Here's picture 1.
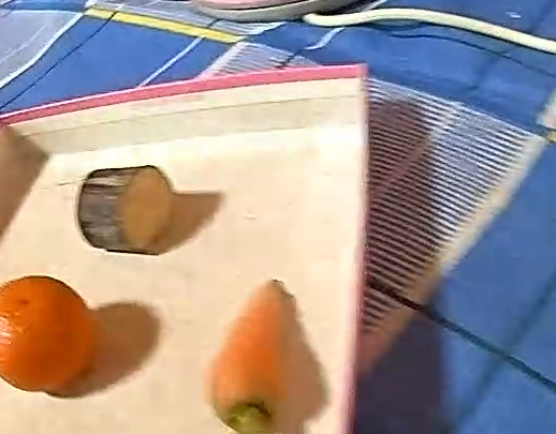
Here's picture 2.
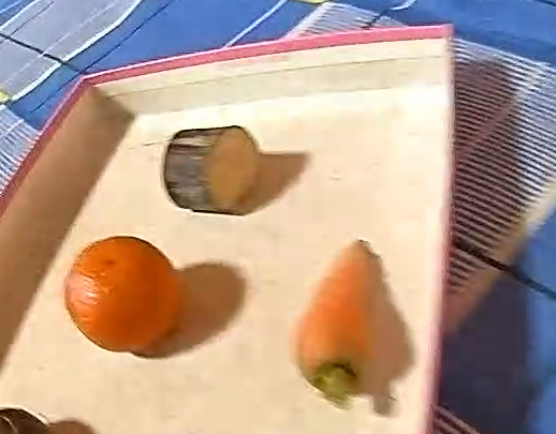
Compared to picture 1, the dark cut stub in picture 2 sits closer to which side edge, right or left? right
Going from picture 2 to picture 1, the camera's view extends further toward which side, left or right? right
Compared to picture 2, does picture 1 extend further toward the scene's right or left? right
